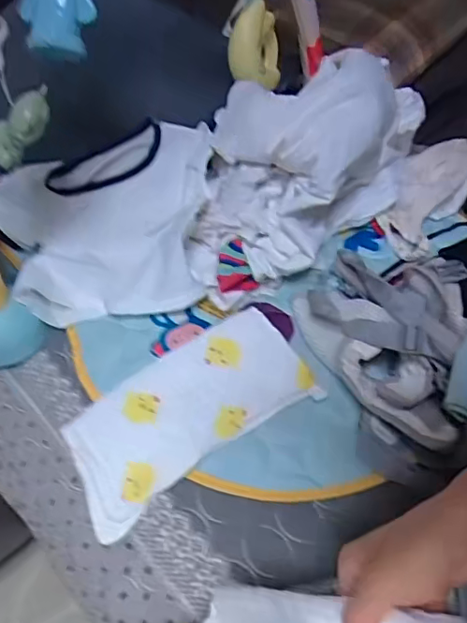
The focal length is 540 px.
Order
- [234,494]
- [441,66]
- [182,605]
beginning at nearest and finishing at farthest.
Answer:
[182,605]
[234,494]
[441,66]

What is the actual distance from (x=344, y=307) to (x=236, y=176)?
23.2cm

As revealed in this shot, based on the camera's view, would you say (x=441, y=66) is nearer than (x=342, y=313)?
No

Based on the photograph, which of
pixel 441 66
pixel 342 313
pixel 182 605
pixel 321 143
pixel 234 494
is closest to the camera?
pixel 182 605

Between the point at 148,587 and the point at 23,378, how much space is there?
0.284m

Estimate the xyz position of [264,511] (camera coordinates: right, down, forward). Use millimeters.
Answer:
(30, 192, 518)

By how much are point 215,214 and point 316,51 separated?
0.274 meters

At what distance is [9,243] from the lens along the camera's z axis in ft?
2.418

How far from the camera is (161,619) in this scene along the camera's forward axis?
47.4cm

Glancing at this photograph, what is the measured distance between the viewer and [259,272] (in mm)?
655

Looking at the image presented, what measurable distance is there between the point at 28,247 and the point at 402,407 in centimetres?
51.8

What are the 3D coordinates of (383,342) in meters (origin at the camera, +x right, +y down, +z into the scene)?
(0.155, 0.032, 0.561)

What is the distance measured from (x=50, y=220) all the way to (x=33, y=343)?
16.6cm

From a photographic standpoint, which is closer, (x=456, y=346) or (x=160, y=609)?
(x=160, y=609)

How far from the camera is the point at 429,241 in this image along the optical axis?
70.1 cm

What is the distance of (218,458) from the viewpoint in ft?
1.760

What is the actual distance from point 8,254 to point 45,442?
11.20 inches

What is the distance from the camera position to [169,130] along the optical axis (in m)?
0.733

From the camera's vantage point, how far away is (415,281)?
1.948 feet

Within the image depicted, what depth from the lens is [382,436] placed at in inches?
21.17

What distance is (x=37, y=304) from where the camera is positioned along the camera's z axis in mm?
655

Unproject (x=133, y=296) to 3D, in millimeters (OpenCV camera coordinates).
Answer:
(-119, -17, 648)

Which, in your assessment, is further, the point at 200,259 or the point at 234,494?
the point at 200,259
